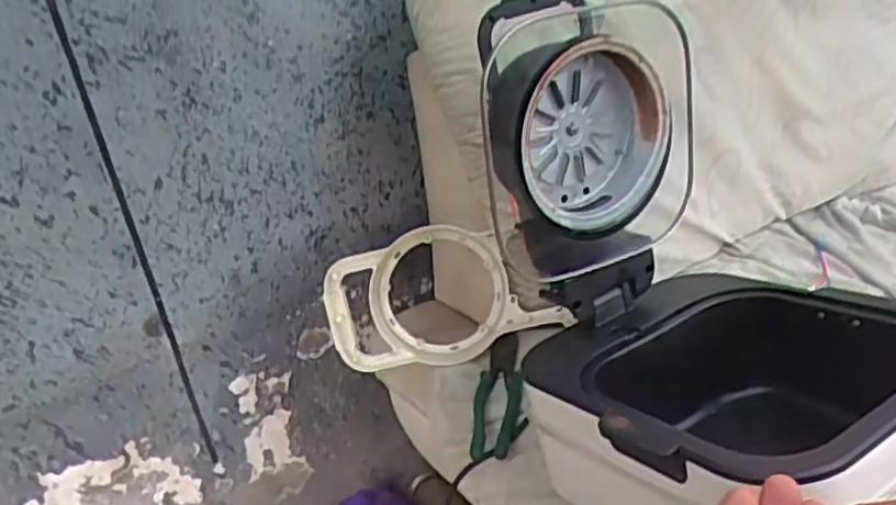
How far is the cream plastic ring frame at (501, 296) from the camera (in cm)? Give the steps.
Edges: (323, 283), (574, 322)
True size parallel to the image plane ≈ 31.4 cm
Apparent size = √((574 - 323)² + (322 - 283)²) = 254 px
Focal length ≈ 770 px
Distance = focal length · true size / apparent size = 770 · 31.4 / 254 = 95.2 cm
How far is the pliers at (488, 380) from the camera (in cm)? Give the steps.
Edges: (509, 333), (500, 459)
True size parallel to the image plane ≈ 14.8 cm
Apparent size = √((509 - 500)² + (459 - 333)²) = 126 px
Distance = focal length · true size / apparent size = 770 · 14.8 / 126 = 90.4 cm
